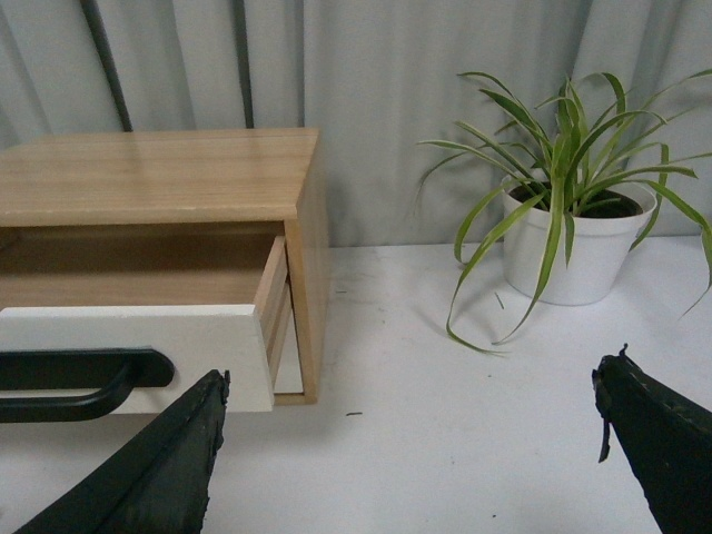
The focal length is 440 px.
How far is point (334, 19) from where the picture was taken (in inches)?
20.80

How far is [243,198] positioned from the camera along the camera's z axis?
1.103 ft

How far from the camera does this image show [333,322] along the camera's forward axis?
0.548 meters

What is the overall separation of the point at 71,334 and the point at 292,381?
21.1 cm

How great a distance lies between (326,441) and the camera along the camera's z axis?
39.6cm

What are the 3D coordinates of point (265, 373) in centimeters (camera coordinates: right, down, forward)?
(-5.2, 5.8, 25.4)

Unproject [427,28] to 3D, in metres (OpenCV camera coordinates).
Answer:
(0.087, -0.298, 0.538)

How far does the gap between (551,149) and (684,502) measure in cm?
50.7

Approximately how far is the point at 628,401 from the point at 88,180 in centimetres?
43.0

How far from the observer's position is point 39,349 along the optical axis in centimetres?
24.0

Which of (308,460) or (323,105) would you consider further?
(323,105)

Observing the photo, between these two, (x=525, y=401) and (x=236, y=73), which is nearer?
(x=525, y=401)

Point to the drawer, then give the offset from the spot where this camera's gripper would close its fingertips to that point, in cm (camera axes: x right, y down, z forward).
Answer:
[146,339], offset (-12.1, 1.4, 13.8)

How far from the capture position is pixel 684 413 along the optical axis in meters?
0.077

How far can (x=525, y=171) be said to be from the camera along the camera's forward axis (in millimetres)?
577

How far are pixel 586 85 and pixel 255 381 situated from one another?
55.0 centimetres

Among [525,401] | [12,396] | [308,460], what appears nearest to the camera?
[12,396]

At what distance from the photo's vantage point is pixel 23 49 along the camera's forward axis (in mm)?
521
